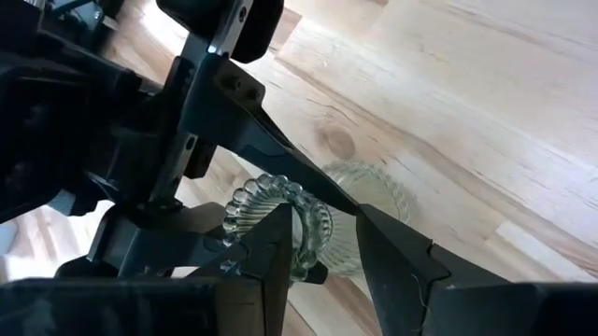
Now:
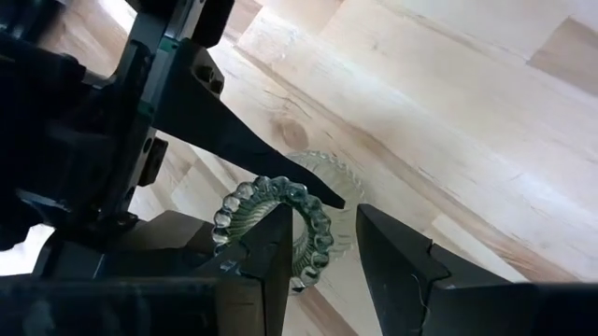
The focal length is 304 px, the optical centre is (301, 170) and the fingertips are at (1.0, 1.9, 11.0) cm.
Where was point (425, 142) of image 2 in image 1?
[482, 145]
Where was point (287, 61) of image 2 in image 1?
[329, 68]
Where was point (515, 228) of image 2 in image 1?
[594, 234]
